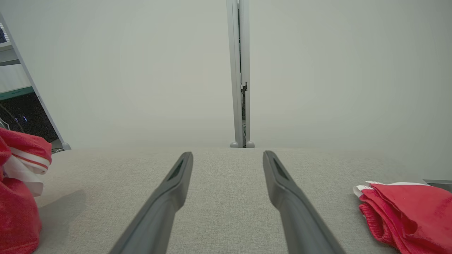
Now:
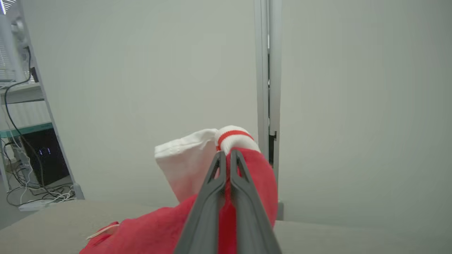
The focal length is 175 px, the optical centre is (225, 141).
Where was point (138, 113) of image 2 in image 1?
[122, 73]
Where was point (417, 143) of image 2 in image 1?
[354, 94]
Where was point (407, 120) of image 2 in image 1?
[347, 75]
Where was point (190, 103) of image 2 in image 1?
[171, 61]
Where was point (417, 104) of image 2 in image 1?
[355, 62]
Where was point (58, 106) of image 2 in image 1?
[38, 68]
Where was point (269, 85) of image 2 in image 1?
[240, 45]
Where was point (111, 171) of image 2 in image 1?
[99, 130]
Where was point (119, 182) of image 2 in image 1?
[108, 140]
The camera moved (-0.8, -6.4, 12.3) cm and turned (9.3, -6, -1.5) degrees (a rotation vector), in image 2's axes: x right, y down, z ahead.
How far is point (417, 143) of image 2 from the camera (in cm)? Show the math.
Match in image 1: (354, 94)
Lens distortion: too large to triangulate
Estimated depth ≈ 47.2 cm
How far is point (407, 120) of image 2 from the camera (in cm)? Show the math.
Match in image 1: (347, 75)
Lens distortion: too large to triangulate
Estimated depth ≈ 46.3 cm
